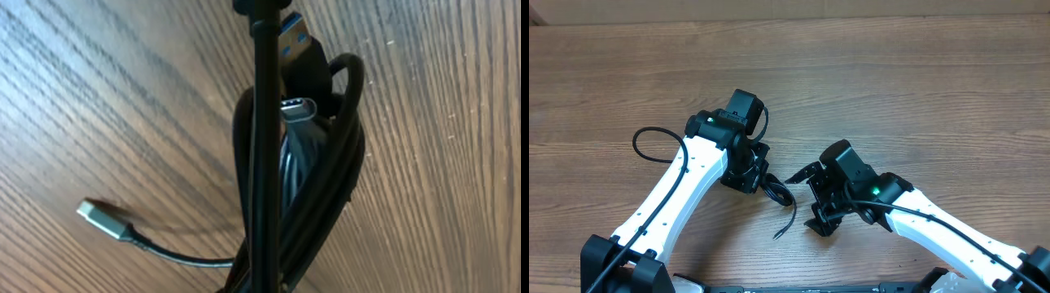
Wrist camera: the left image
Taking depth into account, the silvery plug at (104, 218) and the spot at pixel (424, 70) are 184 mm apart.
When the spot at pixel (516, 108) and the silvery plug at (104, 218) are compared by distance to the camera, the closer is the spot at pixel (516, 108).
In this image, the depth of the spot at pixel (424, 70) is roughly 188 mm.
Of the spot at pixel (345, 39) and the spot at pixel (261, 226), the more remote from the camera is the spot at pixel (345, 39).
